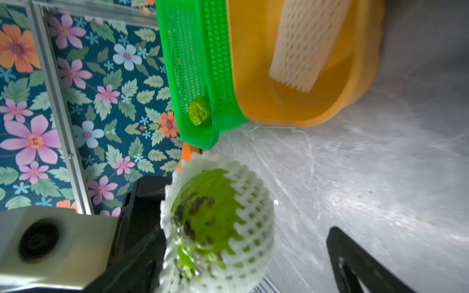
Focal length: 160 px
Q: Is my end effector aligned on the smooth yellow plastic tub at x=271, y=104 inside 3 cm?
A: No
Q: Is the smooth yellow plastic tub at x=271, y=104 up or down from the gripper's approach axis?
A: Up
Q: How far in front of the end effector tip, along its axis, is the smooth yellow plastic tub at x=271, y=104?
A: 17.4 cm
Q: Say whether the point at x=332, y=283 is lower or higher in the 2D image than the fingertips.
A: Lower
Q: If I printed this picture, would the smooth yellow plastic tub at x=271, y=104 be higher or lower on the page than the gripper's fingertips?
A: Higher
